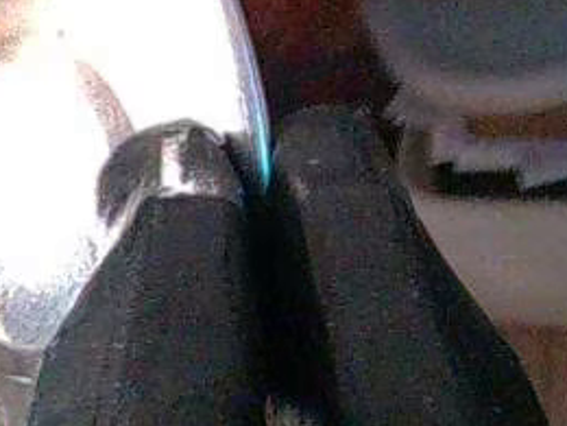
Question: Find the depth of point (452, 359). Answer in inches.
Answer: 2.6

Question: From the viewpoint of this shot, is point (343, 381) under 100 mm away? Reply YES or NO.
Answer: YES

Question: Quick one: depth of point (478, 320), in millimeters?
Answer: 71

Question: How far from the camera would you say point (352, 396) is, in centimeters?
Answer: 6.4

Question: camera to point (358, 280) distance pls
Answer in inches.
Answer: 2.8

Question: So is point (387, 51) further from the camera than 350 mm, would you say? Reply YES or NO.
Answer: YES

